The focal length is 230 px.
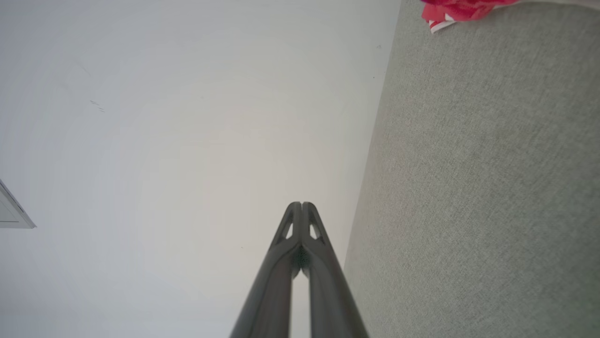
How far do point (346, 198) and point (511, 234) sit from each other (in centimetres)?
51.7

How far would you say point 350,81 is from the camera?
53.0cm

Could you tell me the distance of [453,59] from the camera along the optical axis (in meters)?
0.17

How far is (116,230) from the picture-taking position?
614 millimetres

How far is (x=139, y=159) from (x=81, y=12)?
30.9 centimetres

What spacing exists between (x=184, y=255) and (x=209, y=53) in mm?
557

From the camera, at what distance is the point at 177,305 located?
2.473ft

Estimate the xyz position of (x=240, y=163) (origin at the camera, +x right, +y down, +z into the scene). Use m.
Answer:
(-0.147, -0.013, 0.578)

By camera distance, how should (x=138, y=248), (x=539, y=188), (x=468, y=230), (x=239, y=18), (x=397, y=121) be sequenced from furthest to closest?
(x=138, y=248)
(x=239, y=18)
(x=397, y=121)
(x=468, y=230)
(x=539, y=188)

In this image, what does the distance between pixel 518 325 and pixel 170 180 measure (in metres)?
0.64

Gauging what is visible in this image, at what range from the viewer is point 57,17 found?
1.350ft

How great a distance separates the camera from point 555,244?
0.10m

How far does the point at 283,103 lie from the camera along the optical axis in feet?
1.74

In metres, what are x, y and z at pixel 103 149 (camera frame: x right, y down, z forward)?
(-0.456, -0.046, 0.525)

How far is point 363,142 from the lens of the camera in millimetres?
591

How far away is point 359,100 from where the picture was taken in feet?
1.80

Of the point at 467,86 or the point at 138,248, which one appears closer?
the point at 467,86

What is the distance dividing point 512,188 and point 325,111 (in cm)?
44.8

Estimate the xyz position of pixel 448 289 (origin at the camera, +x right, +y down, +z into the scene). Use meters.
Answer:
(0.118, 0.095, 0.179)

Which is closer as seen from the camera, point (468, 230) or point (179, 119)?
point (468, 230)

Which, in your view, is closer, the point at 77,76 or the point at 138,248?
the point at 77,76

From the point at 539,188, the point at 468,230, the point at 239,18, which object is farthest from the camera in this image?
the point at 239,18

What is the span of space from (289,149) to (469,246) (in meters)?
0.45
